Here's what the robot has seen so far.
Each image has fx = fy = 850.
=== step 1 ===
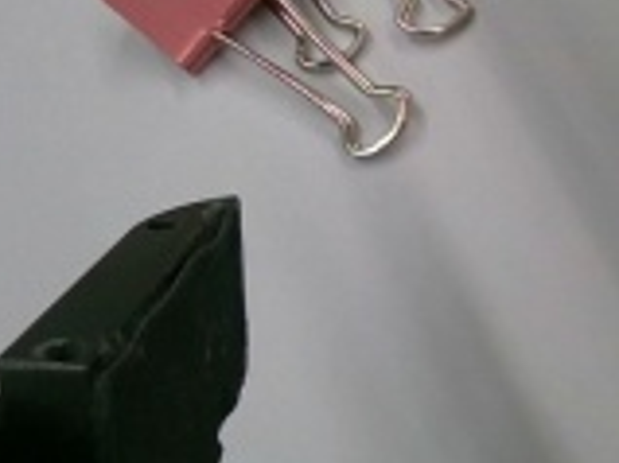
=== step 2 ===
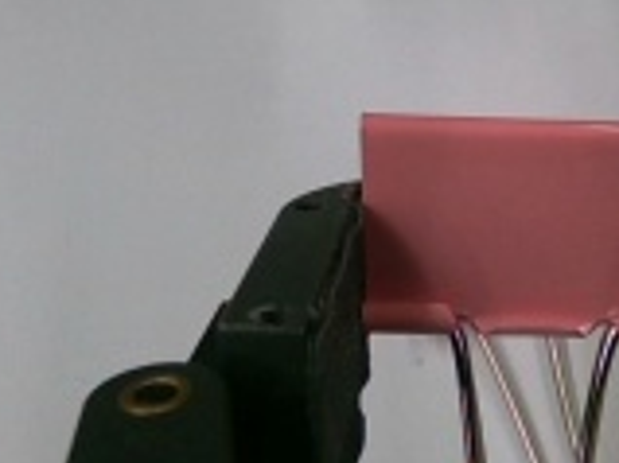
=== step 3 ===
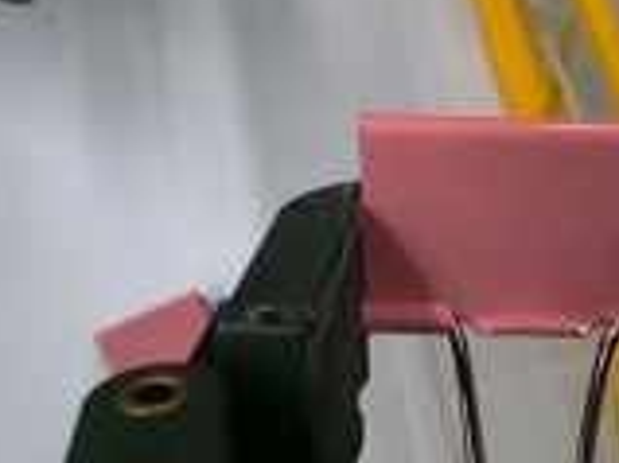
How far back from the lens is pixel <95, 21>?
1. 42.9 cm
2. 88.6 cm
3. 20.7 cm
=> 1
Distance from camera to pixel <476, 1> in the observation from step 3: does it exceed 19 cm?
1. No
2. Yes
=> 2
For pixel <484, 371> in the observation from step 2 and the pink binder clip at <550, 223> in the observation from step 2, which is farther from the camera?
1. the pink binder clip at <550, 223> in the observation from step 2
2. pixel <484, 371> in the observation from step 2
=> 2
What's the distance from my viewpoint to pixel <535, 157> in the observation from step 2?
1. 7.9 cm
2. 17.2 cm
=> 1
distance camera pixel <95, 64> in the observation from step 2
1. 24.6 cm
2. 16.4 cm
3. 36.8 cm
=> 1
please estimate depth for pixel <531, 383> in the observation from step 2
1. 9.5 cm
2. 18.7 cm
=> 2
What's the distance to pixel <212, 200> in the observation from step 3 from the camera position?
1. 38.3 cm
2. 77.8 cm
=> 1
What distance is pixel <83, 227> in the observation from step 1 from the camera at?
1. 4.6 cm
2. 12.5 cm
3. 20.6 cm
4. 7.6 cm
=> 3
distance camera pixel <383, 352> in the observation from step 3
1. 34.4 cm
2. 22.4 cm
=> 1
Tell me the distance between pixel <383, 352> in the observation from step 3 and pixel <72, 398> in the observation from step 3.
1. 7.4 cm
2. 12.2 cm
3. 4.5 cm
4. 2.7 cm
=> 2
